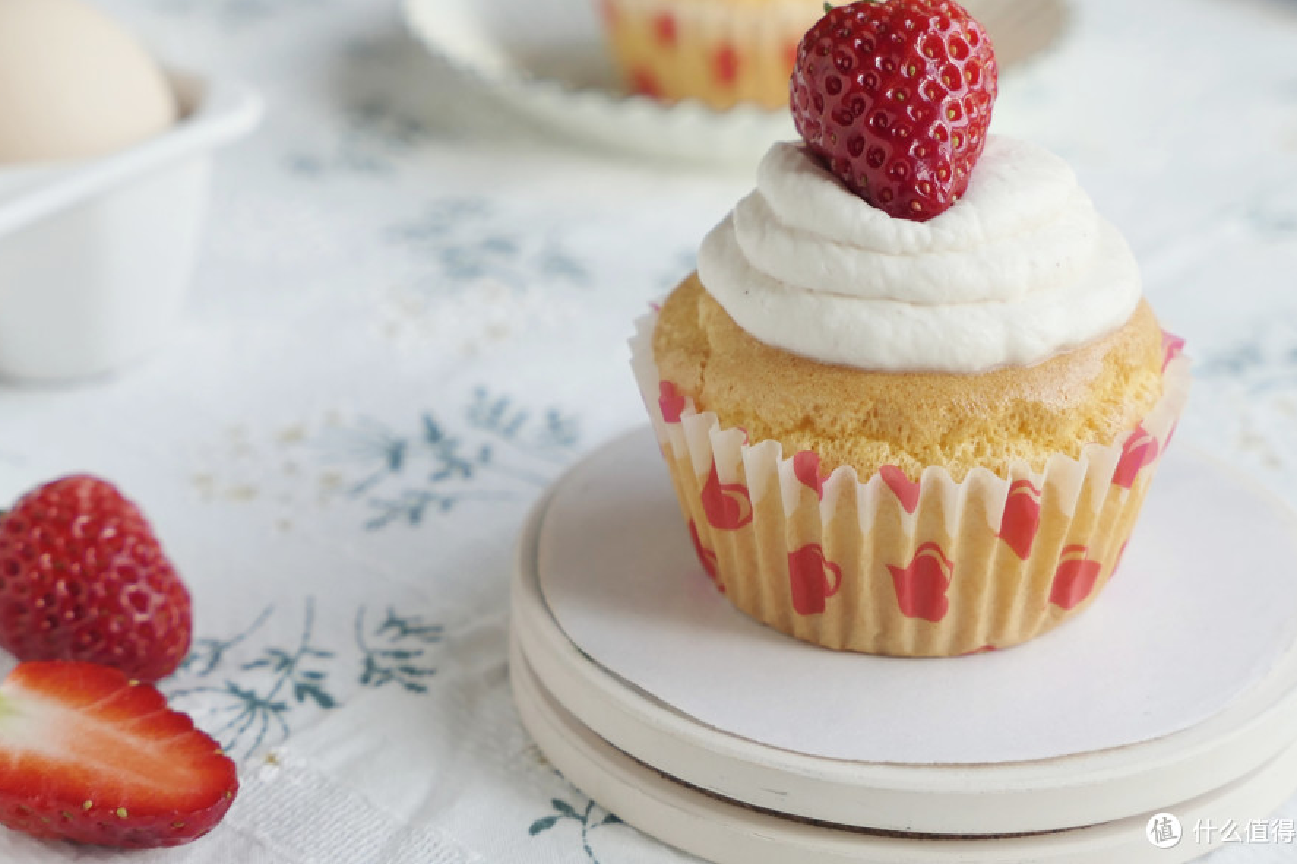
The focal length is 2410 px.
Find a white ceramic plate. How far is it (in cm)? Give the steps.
Location: (578, 78)
Opposite edges: (411, 31), (1056, 41)
Size in pixels = √((1056 − 411)² + (41 − 31)²) = 645 px
True size ≈ 15.5 cm
Depth = focal length × true size / size in pixels = 2410 × 15.5 / 645 = 57.9 cm
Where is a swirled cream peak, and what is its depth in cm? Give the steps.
Location: (921, 269)
Opposite edges: (701, 266), (1136, 269)
Size in pixels = √((1136 − 701)² + (269 − 266)²) = 435 px
True size ≈ 5.8 cm
Depth = focal length × true size / size in pixels = 2410 × 5.8 / 435 = 32.1 cm
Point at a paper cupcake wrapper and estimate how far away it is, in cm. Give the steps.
Location: (905, 531)
Opposite edges: (687, 518), (1123, 541)
Size in pixels = √((1123 − 687)² + (541 − 518)²) = 437 px
True size ≈ 6.0 cm
Depth = focal length × true size / size in pixels = 2410 × 6.0 / 437 = 33.1 cm
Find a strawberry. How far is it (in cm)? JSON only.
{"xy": [92, 760], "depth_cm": 31.5}
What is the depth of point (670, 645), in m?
0.330
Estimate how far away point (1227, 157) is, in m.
0.527
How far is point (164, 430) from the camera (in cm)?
42.2
